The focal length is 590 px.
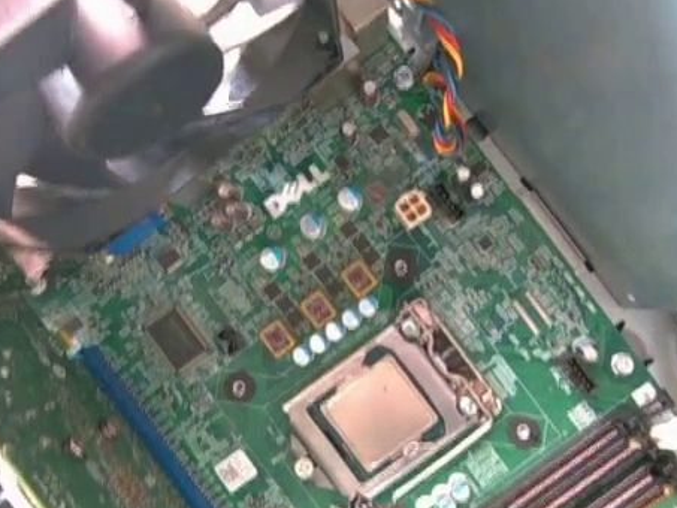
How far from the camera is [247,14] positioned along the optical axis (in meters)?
0.15

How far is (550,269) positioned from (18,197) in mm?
172

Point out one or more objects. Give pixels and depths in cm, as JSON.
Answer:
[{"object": "green motherboard", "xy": [171, 419], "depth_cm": 22.0}]

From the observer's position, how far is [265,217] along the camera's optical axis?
223 mm

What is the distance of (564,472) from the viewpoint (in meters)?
0.20

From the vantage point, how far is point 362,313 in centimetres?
21.0

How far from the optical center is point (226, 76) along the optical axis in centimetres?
16.4

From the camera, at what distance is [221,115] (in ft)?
0.55

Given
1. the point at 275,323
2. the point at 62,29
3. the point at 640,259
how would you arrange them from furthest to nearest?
the point at 275,323, the point at 640,259, the point at 62,29

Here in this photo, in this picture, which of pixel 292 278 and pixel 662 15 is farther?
pixel 292 278

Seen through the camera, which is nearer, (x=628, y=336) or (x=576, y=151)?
(x=576, y=151)

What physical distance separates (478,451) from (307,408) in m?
0.07

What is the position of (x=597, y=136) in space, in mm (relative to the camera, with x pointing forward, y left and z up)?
(155, -68, 31)

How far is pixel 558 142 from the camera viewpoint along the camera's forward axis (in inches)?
7.05

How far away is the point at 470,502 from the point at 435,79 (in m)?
0.15

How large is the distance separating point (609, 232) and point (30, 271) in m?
0.19

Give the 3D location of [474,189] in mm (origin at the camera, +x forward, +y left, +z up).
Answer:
(206, -47, 22)

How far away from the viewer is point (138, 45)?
4.35 inches
